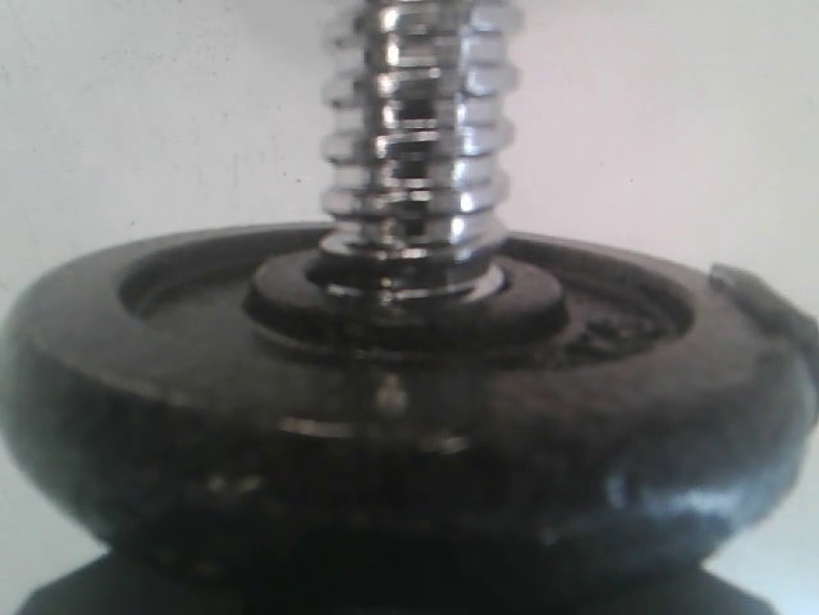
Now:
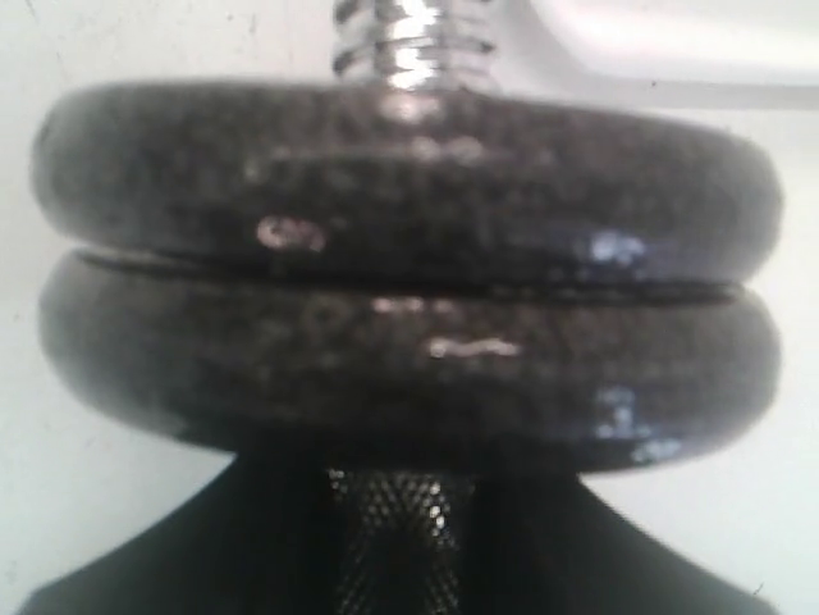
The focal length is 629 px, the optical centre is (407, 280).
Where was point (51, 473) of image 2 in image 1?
out of view
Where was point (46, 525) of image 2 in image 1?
out of view
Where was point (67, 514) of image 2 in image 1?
out of view
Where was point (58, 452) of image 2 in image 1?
out of view
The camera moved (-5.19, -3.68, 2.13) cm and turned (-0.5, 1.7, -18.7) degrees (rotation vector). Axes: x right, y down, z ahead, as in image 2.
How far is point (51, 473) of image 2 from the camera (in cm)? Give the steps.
Same point in image 1: out of view, so can't triangulate
Estimated depth ≈ 11.6 cm
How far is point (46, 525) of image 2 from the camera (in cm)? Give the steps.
Same point in image 1: out of view, so can't triangulate
Estimated depth ≈ 11.6 cm
